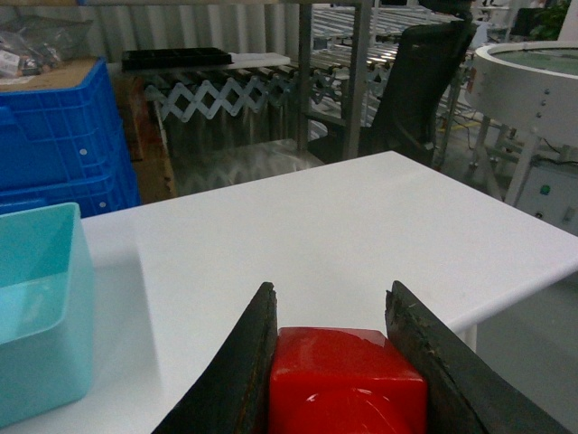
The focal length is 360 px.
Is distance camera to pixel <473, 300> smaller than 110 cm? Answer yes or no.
yes
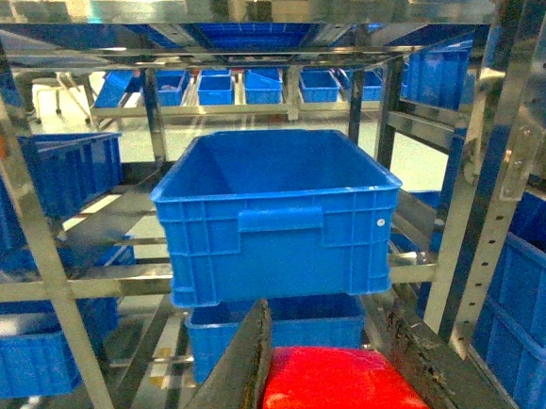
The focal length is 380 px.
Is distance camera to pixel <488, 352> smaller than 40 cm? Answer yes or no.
no
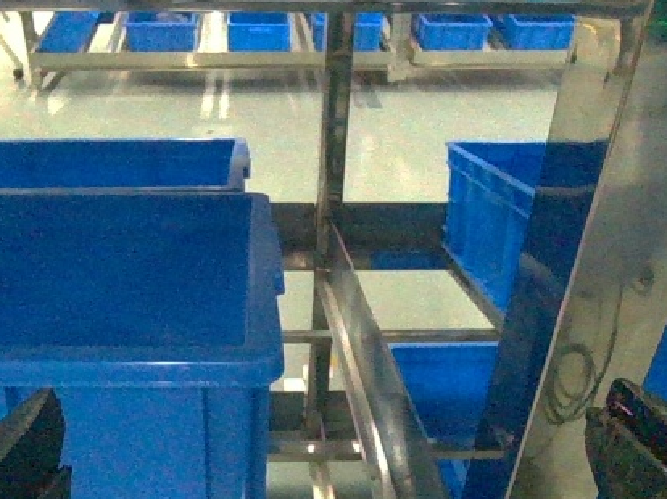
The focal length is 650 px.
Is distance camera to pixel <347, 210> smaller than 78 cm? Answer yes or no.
no
